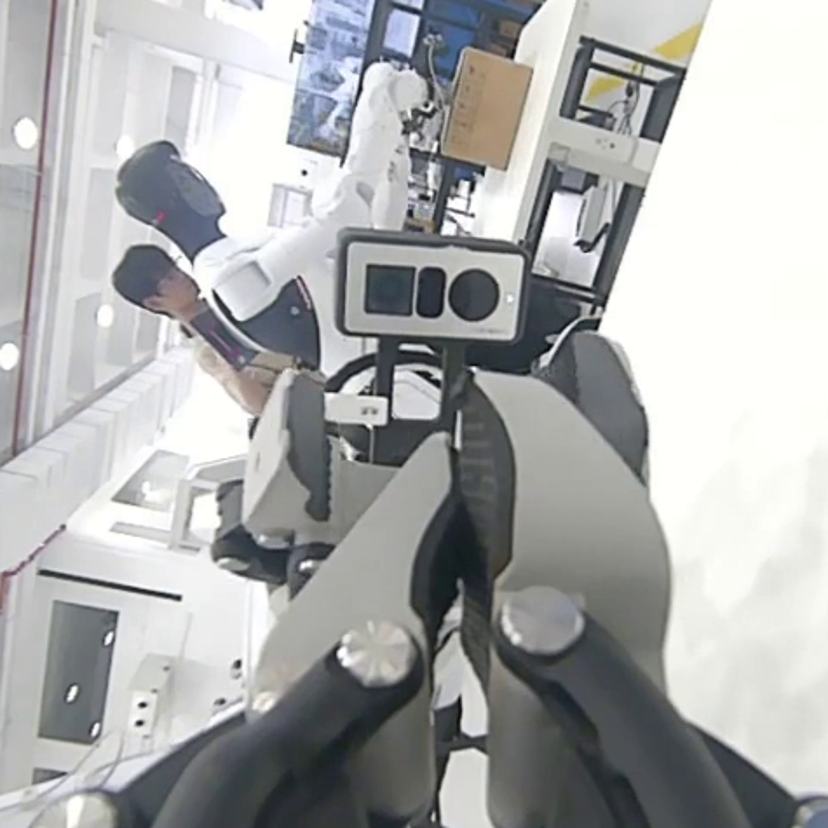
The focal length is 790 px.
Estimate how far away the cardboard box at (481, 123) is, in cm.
165.3
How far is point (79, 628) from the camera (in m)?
5.38
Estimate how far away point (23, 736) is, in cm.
541.7
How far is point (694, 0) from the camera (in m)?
2.53
